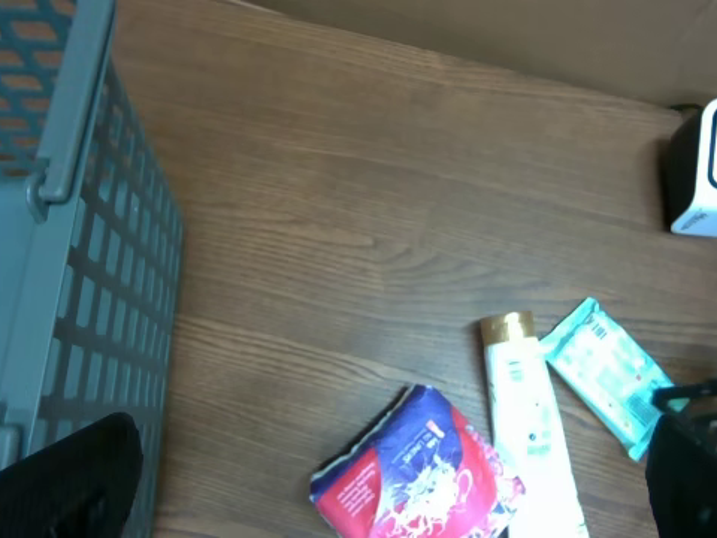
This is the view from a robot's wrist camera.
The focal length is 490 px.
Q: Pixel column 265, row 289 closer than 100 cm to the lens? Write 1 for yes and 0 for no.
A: 1
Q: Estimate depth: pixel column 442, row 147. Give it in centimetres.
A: 54.1
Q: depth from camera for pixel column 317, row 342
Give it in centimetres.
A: 47.1
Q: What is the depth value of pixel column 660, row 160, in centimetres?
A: 53.8
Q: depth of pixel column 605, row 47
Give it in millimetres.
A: 518
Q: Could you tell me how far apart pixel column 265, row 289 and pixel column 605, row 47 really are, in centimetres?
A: 45.2
